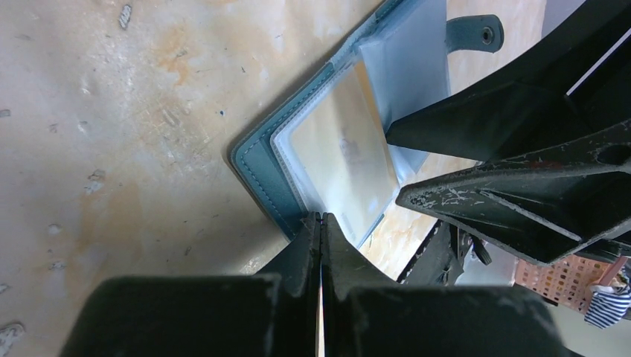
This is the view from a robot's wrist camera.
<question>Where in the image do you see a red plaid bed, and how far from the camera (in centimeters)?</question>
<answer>I can't spot any red plaid bed.</answer>
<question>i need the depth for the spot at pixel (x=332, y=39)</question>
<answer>About 13.9 cm</answer>
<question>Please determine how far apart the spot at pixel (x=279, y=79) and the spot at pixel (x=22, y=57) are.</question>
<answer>About 7.3 cm</answer>
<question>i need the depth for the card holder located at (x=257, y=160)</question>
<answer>About 12.0 cm</answer>
